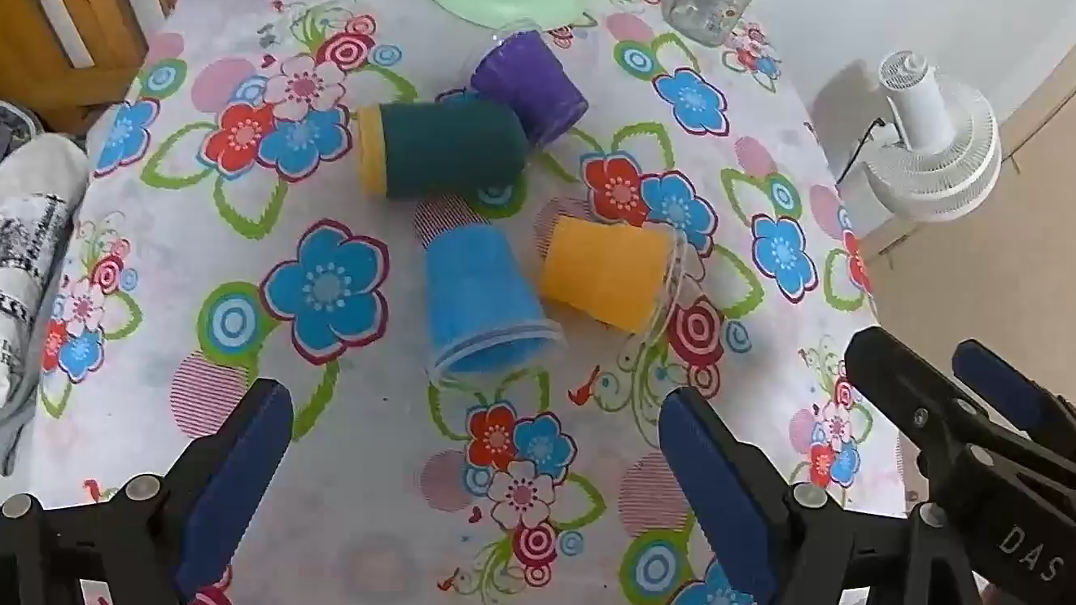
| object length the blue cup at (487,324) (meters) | 0.092 |
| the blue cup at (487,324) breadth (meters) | 0.059 |
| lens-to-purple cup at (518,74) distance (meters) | 0.345 |
